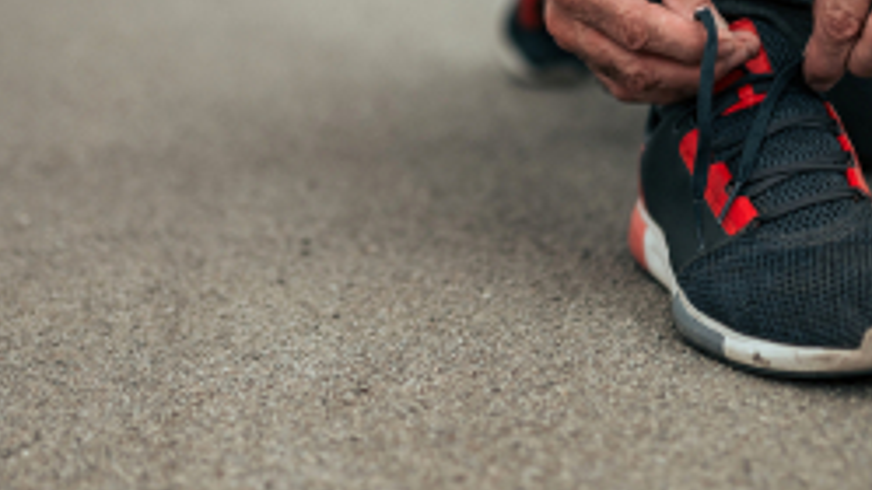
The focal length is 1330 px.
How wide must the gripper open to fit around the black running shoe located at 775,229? 0.12 metres
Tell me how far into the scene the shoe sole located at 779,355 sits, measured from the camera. 0.68 metres
